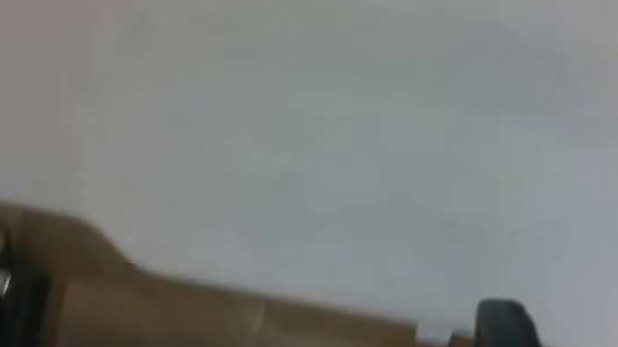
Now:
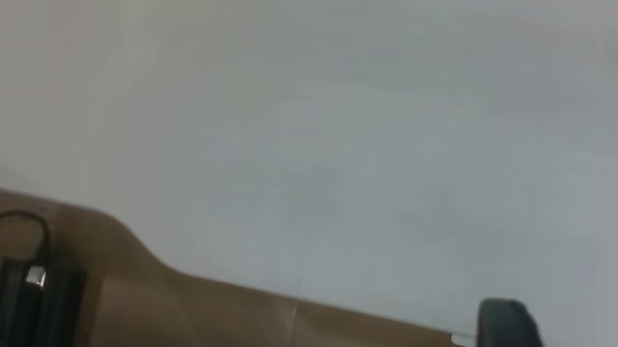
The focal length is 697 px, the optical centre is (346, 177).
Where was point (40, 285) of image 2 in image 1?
[4, 289]
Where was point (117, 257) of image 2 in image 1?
[82, 259]
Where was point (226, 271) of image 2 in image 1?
[196, 264]
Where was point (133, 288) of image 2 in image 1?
[99, 290]
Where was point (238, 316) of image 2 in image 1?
[205, 315]
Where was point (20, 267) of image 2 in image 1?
out of view
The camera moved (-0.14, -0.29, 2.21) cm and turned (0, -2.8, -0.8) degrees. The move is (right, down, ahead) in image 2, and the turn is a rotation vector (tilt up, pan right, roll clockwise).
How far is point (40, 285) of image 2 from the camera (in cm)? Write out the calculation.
Match in image 1: (4, 289)
Lens distortion: small
Corrected for the turn = (4, 289) rotated by (0, 2.8, 0.8) degrees = (44, 282)
Parallax in x = 44 - 40 = 4 px, too small to triangulate
Depth: about 123.9 cm
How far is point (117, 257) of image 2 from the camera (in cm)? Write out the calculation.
Match in image 1: (82, 259)
Lens distortion: small
Corrected for the turn = (82, 259) rotated by (0, 2.8, 0.8) degrees = (119, 254)
Parallax in y = 254 - 257 = -3 px, too small to triangulate
Depth: about 131.2 cm
